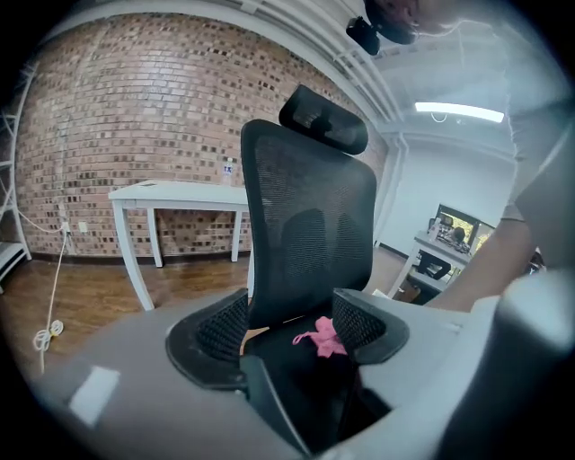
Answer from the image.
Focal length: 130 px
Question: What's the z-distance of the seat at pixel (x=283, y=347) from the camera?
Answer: roughly 27.5cm

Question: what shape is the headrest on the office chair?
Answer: it's a wide, rounded rectangle with a slight curve.

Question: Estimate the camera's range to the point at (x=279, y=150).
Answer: roughly 30.3cm

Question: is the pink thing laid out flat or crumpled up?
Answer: crumpled up

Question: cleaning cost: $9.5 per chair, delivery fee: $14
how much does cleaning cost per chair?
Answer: $9.5 per chair

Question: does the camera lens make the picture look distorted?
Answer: yes, it has a wide fisheye look with dark, rounded corners.

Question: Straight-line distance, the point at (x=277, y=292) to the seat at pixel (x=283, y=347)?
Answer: roughly 15.9cm

